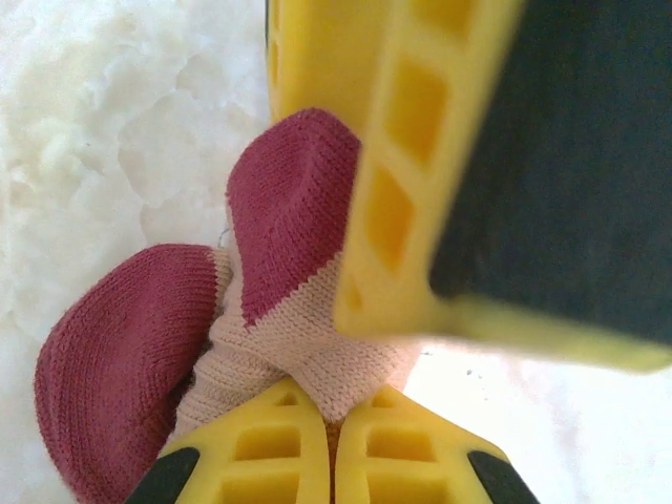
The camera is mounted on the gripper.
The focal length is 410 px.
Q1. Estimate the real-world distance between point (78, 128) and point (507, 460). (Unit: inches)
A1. 6.3 in

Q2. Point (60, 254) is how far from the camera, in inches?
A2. 5.0 in

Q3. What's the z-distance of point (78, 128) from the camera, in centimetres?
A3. 14.4 cm

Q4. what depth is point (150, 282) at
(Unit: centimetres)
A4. 11.2 cm

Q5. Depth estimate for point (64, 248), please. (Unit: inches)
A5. 5.1 in

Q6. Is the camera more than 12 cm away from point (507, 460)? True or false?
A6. False

